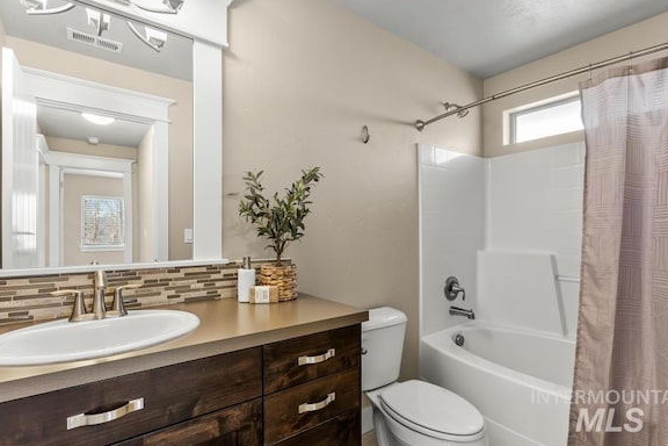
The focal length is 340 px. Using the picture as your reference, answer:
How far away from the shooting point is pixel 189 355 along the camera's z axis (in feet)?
2.73

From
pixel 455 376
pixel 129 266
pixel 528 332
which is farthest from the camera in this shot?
pixel 528 332

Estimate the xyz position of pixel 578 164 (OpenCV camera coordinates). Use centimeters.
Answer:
(164, -39, 233)

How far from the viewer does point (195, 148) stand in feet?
4.67

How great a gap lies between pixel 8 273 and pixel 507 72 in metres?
3.21

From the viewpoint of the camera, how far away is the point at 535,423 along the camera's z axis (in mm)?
1647

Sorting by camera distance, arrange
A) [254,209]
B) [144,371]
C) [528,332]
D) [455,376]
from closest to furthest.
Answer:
[144,371] → [254,209] → [455,376] → [528,332]

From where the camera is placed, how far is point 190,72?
56.0 inches

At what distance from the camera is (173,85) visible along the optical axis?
1.39 metres

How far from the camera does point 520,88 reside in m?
1.98

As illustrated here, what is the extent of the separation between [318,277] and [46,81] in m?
1.34

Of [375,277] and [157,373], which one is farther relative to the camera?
[375,277]

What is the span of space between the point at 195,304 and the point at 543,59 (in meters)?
2.82

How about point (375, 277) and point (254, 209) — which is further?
point (375, 277)

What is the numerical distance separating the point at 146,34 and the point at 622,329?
2.19 meters

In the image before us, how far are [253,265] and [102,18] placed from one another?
110 centimetres

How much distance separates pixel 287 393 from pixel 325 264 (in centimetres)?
87

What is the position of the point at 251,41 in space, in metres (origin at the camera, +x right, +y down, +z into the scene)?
(-0.39, -0.84, 1.58)

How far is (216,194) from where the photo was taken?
4.79 feet

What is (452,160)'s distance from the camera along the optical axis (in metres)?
2.55

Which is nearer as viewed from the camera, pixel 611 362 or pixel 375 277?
pixel 611 362

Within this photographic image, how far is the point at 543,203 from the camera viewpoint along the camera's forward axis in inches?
98.4

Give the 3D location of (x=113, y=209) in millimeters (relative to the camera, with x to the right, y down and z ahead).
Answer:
(-827, -49, 1258)
